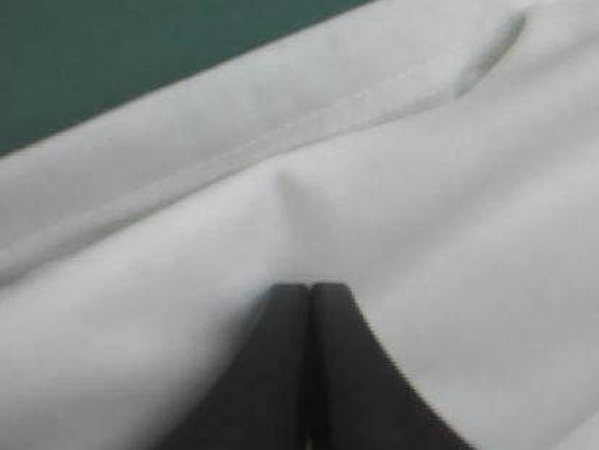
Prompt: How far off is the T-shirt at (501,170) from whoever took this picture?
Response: The T-shirt at (501,170) sits about 0.149 m away.

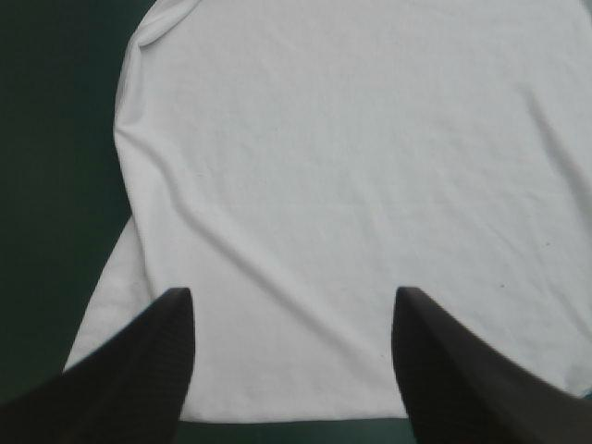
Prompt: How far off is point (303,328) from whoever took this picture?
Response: Point (303,328) sits about 0.335 m away.

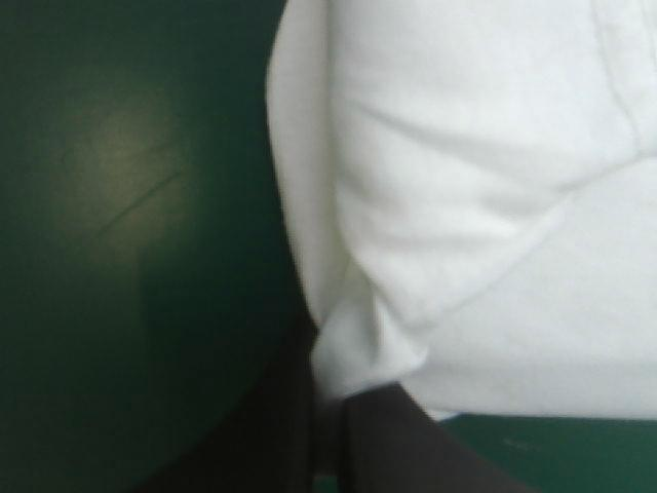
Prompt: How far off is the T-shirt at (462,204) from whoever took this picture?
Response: The T-shirt at (462,204) sits about 0.102 m away.

